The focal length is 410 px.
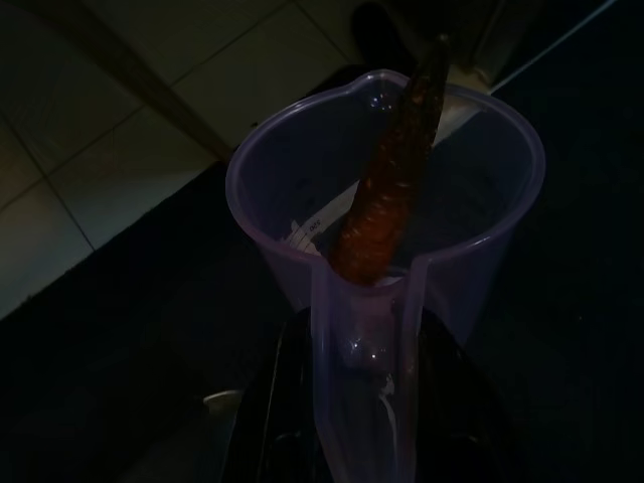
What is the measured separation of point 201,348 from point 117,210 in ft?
0.906

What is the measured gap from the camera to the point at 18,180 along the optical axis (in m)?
0.714

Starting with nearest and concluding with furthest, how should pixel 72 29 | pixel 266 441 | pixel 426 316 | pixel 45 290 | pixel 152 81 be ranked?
pixel 266 441 < pixel 426 316 < pixel 72 29 < pixel 152 81 < pixel 45 290

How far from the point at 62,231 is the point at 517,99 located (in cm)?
78.3

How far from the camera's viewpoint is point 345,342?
9.8cm

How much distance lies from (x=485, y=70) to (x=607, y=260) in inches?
13.20

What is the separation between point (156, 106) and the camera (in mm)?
489

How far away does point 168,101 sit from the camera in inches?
19.46

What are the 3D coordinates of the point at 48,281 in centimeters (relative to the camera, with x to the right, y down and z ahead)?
(-45.6, 7.4, 66.9)

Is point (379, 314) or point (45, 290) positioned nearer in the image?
point (379, 314)

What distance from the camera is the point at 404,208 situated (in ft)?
0.381

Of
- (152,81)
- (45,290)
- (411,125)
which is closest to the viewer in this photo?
(411,125)

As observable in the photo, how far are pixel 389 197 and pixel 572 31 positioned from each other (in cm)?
72.7

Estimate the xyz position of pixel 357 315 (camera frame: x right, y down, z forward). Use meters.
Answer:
(0.009, 0.019, 0.097)

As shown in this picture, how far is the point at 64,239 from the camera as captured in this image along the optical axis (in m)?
0.681

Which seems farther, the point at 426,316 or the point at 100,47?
the point at 100,47

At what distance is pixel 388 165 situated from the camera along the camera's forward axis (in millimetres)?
115

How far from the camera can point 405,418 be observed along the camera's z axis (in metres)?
0.082

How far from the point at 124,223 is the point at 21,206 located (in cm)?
20.0

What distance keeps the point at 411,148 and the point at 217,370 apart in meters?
0.578

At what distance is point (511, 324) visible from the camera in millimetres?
578

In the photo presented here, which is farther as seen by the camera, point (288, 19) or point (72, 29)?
point (288, 19)

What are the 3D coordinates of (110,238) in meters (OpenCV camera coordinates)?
(-0.354, 0.004, 0.671)
